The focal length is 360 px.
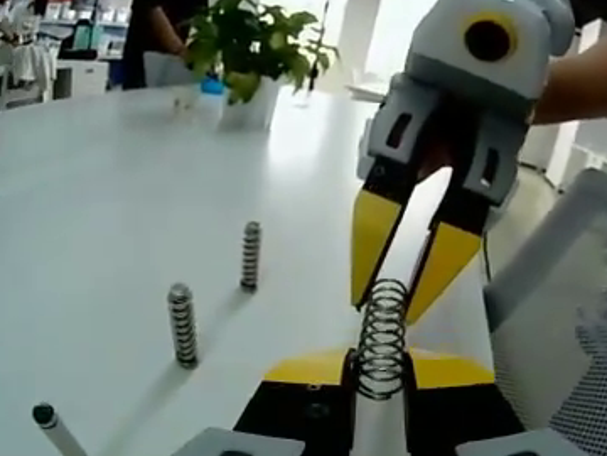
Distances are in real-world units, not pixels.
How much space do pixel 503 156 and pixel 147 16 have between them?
1428 mm

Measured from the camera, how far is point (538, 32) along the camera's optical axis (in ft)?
0.406

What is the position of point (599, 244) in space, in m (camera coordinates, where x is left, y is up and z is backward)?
(-0.243, -0.020, -0.222)

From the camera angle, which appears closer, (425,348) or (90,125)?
(425,348)

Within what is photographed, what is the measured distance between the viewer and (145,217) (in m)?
0.372

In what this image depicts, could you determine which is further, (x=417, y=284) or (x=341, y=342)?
(x=341, y=342)

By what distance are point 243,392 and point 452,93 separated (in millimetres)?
212

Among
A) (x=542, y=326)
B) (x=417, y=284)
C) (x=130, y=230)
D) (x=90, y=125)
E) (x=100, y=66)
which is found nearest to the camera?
(x=417, y=284)

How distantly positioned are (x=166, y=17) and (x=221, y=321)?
132.6 cm

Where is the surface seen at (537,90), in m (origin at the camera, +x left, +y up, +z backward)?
(-0.120, 0.071, -0.147)

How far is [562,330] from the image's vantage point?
217mm

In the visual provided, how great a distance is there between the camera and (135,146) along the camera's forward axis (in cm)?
58.7

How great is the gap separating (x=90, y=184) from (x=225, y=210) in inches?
7.87

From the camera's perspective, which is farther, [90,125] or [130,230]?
[90,125]

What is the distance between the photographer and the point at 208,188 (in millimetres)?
470

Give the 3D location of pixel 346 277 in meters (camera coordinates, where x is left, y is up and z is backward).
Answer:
(-0.039, -0.046, -0.327)

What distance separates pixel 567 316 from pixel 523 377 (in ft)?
0.196

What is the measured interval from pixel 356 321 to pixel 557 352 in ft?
0.528

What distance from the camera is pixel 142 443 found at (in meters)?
0.151

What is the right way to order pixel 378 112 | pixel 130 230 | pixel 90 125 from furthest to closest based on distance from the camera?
pixel 90 125
pixel 130 230
pixel 378 112

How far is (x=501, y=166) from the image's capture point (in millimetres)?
159

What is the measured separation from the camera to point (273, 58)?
71.1cm

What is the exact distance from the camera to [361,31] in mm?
3460
